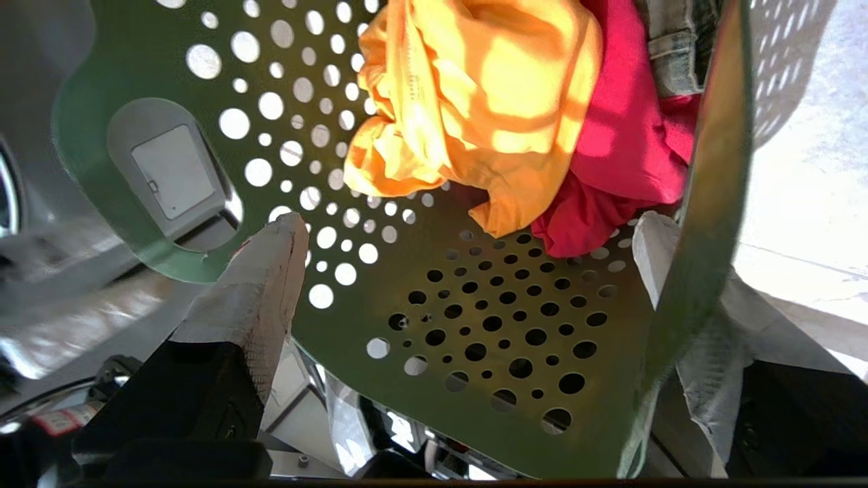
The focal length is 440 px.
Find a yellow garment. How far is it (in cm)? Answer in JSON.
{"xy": [477, 75], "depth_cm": 27.6}
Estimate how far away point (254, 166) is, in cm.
31.1
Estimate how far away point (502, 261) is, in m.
0.418
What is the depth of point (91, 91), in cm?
23.7
